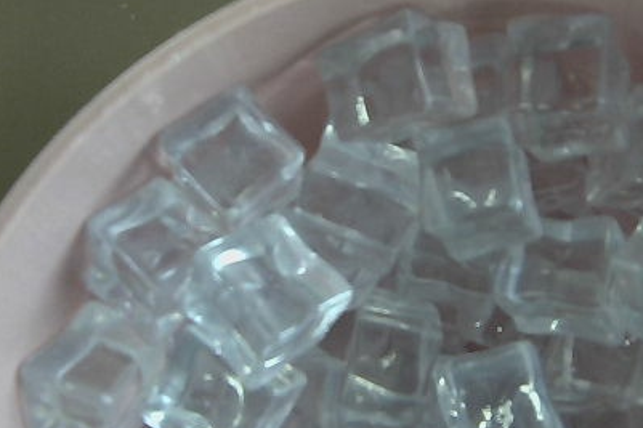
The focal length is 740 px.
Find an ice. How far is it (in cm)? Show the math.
Pixel: (473, 177)
Opposite edges: (457, 125), (488, 253)
Size in the image = sqrt((488 - 457)^2 + (253 - 125)^2) = 132 px
Physical size ≈ 2.8 cm
Distance = focal length * physical size / size in the image = 740 * 2.8 / 132 = 15.7 cm
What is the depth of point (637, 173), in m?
0.154
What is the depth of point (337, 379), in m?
0.171
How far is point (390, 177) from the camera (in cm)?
15.7
